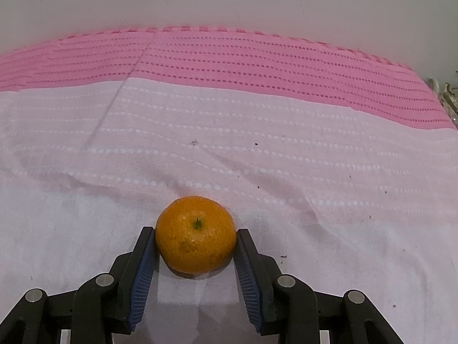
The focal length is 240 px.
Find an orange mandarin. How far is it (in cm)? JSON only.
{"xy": [196, 240], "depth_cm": 9.9}
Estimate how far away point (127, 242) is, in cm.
12.3
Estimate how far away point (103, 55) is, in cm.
25.8
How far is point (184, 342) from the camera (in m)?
0.093
